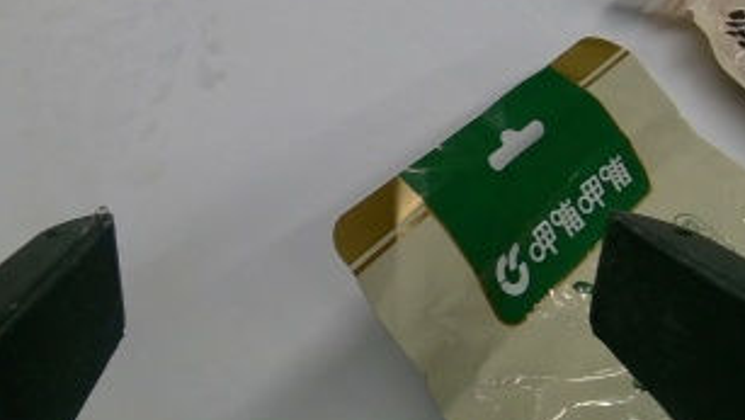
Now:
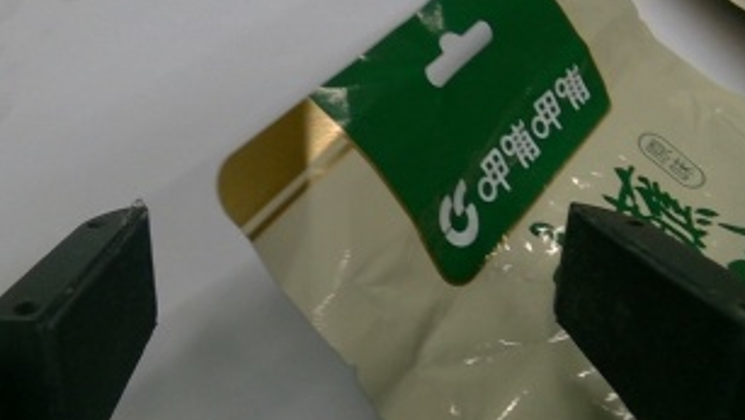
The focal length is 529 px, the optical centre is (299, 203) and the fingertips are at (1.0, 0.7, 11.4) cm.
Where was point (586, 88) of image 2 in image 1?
[628, 174]
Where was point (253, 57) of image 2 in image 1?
[353, 136]
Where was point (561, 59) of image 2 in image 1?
[605, 150]
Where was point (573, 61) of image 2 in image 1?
[617, 152]
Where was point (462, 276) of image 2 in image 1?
[514, 319]
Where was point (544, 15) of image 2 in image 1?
[591, 115]
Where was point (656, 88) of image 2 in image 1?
[693, 176]
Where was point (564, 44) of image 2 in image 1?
[608, 138]
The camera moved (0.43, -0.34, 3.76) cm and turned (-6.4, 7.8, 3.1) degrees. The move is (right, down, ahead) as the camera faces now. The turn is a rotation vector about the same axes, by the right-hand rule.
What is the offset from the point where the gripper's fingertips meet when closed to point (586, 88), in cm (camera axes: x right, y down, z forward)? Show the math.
In image 1: (628, 174)
Lens distortion: small
With the camera's turn undone = (628, 174) rotated by (6.4, -7.8, -3.1) degrees = (536, 103)
Disparity in x = 536 - 586 = -50 px
Pixels from centre = 536 - 299 = 237 px
Depth = (focal length · move right - pixels from centre · move ahead) / disparity = (529 · 0.43 - 237 · 3.76) / (-50) = (227.47 - 891.12) / (-50) = -663.65 / (-50) = 13.3 cm
Right of the camera = (x - centre x) · depth / focal length = (586 - 299) · 13.3 / 529 = 7.2 cm
Down from the camera = (y - centre y) · depth / focal length = (88 - 203) · 13.3 / 529 = -2.9 cm
Offset = (right, down, depth) - fingertips = (7.2, -2.9, 13.3) - (1.0, 0.7, 11.4) = (6.2, -3.6, 1.9) cm
Between the fingers? no
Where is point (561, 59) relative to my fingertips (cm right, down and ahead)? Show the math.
In image 1: (605, 150)
Lens distortion: small
With the camera's turn undone = (605, 150) rotated by (6.4, -7.8, -3.1) degrees = (515, 81)
Disparity in x = 515 - 561 = -46 px
Pixels from centre = 515 - 299 = 216 px
Depth = (focal length · move right - pixels from centre · move ahead) / disparity = (529 · 0.43 - 216 · 3.76) / (-46) = (227.47 - 812.16) / (-46) = -584.69 / (-46) = 12.7 cm
Right of the camera = (x - centre x) · depth / focal length = (561 - 299) · 12.7 / 529 = 6.3 cm
Down from the camera = (y - centre y) · depth / focal length = (59 - 203) · 12.7 / 529 = -3.5 cm
Offset = (right, down, depth) - fingertips = (6.3, -3.5, 12.7) - (1.0, 0.7, 11.4) = (5.3, -4.2, 1.3) cm
Between the fingers? no
